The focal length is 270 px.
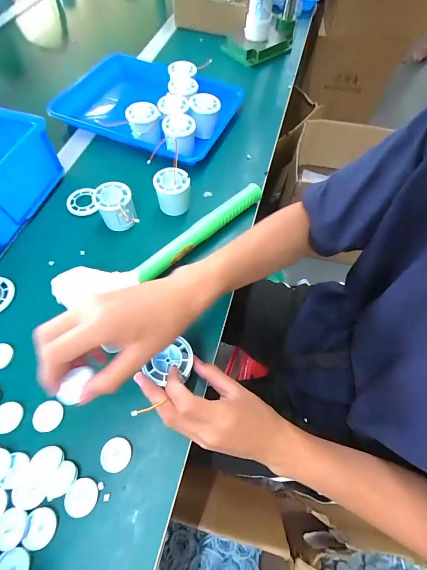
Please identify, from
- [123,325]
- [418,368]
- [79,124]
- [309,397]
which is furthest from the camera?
[79,124]

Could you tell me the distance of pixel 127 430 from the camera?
1.000 ft

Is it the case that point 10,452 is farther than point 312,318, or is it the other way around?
point 312,318

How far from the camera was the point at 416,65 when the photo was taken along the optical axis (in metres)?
1.906

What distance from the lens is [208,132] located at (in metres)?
0.516

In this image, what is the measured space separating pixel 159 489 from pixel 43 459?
128 millimetres

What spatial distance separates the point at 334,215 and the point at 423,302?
0.127 meters

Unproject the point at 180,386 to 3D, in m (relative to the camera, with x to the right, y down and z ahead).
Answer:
(-0.032, 0.097, 0.257)

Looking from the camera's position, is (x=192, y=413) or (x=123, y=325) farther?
(x=192, y=413)

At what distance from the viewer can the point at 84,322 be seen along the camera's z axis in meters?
0.213

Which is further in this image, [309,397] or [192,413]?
[309,397]

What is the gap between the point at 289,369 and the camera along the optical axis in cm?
50.1

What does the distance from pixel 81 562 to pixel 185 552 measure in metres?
0.621

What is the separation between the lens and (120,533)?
264 mm

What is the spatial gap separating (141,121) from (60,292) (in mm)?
329

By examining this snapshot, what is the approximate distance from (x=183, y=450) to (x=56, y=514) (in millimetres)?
135

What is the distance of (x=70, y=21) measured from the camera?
1125mm

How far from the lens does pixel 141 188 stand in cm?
50.7

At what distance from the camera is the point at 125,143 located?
1.682ft

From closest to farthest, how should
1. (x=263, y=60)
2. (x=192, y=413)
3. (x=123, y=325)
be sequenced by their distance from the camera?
1. (x=123, y=325)
2. (x=192, y=413)
3. (x=263, y=60)

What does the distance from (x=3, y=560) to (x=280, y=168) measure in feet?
4.437

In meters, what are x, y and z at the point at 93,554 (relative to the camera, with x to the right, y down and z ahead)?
(-0.115, 0.259, 0.257)

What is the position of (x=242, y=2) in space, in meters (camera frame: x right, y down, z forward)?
(0.068, -0.669, 0.633)
